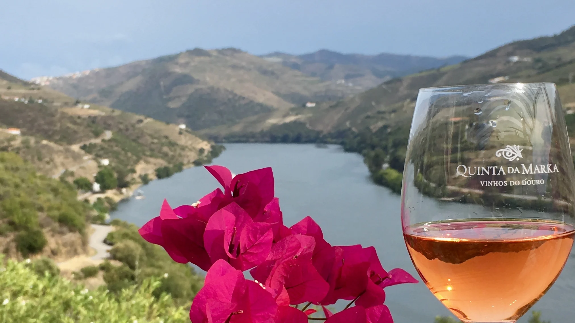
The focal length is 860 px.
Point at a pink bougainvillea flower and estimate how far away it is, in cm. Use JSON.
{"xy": [219, 228], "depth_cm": 34.1}
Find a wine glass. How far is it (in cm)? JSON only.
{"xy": [491, 277], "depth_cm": 39.9}
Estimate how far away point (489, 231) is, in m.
0.398
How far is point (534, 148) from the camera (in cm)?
40.0
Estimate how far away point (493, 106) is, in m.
0.400
